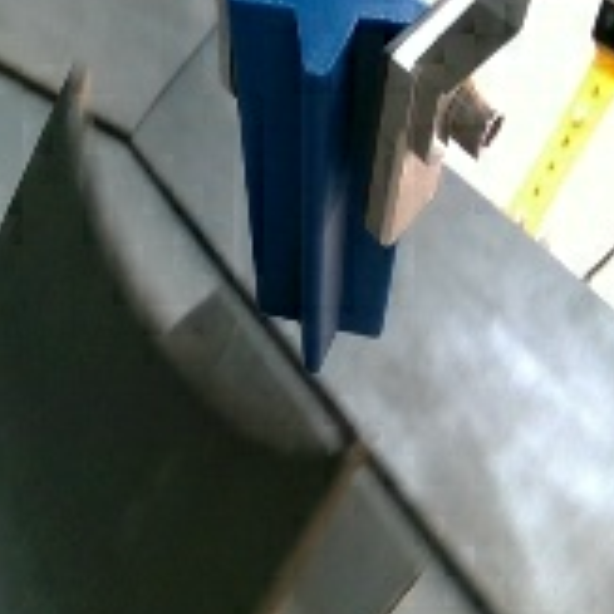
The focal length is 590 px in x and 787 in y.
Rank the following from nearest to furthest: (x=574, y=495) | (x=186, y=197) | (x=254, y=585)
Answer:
(x=254, y=585) < (x=574, y=495) < (x=186, y=197)

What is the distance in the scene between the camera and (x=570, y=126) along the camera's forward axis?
50.0 centimetres

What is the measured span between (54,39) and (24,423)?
1.120 ft

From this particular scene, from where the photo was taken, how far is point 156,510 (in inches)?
5.04

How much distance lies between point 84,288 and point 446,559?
23.8 centimetres

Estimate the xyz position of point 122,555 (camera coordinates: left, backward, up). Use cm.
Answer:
(4.1, -13.2, -4.1)

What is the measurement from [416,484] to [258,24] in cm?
25.9

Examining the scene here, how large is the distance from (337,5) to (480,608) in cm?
26.3

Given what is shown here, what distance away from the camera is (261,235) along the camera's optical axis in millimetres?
138

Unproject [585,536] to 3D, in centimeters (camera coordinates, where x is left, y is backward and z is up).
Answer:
(-14.8, -32.5, -9.1)

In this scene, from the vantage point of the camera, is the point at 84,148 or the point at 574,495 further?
the point at 574,495

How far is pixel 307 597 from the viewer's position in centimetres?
19.5

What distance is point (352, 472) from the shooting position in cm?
10.9

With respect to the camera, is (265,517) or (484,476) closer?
(265,517)

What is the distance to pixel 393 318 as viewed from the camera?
0.396 m

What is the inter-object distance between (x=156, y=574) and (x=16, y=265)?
0.083 metres

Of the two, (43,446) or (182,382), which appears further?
(43,446)

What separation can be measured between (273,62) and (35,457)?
98mm

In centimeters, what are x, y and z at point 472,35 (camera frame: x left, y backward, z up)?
(-2.9, -10.2, 3.6)

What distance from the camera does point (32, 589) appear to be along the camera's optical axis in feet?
0.464

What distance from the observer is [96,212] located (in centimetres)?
15.1

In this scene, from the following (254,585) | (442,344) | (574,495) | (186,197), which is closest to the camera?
(254,585)

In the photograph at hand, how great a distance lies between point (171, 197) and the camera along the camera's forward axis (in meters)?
0.457
